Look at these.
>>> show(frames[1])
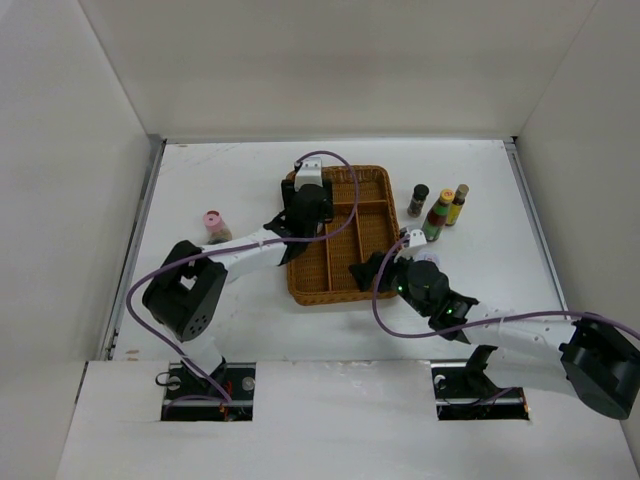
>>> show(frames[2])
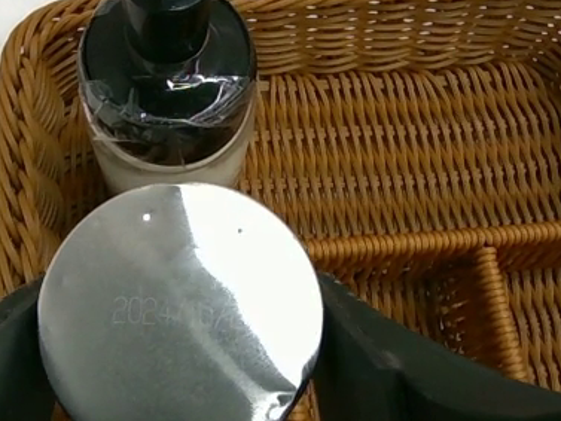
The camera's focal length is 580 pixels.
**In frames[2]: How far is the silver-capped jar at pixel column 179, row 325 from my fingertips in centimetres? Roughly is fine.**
4 cm

